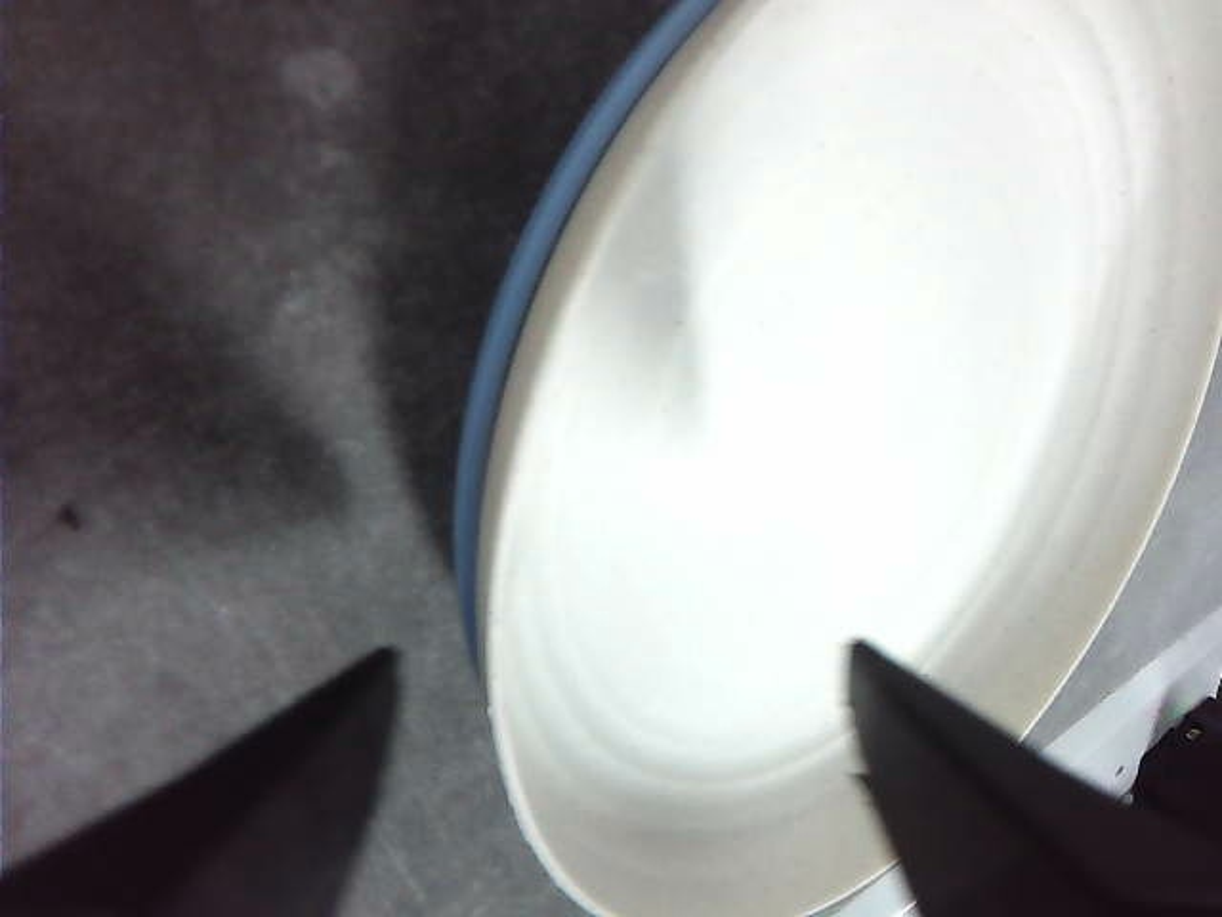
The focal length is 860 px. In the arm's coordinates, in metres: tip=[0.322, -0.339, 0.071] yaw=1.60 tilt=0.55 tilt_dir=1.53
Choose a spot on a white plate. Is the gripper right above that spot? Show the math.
White plate: pixel (863, 362)
Spot straight below the gripper: (528, 566)
Offset right in the picture ≈ 0.079 m
Offset up in the picture ≈ 0.025 m
Picture right, in the arm's axes = (cos(yaw), sin(yaw)) = (cos(1.60), sin(1.60)) = (-0.029, 1.000)
Picture up, in the arm's axes = (-sin(yaw), cos(yaw)) = (-1.000, -0.029)
Move = offset right × picture right + offset up × picture up = 0.079 × (-0.029, 1.000) + 0.025 × (-1.000, -0.029) = (-0.027, 0.078) m
New position = tip + move = (0.322, -0.339) + (-0.027, 0.078) = (0.295, -0.261) m
Distance to move = √((-0.027)² + 0.078²) = 0.083 m
Lined up (within 0.02 m)? 0.083 ≥ 0.02, so no
